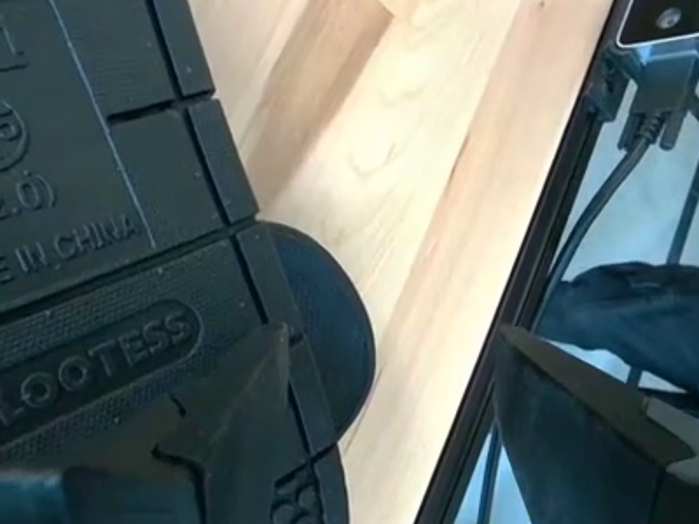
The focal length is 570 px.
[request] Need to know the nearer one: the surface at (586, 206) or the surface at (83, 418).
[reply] The surface at (83, 418).
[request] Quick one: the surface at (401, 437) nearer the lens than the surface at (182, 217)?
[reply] No.
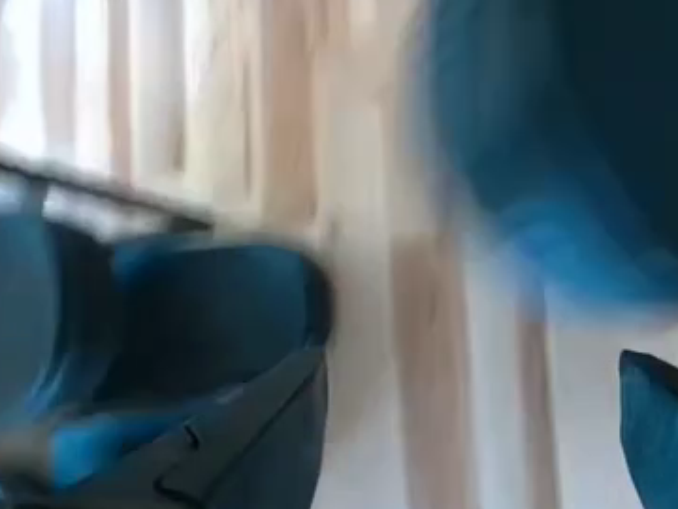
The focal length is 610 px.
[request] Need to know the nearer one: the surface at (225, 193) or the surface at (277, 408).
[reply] The surface at (277, 408).
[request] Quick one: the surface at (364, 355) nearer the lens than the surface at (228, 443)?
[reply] No.
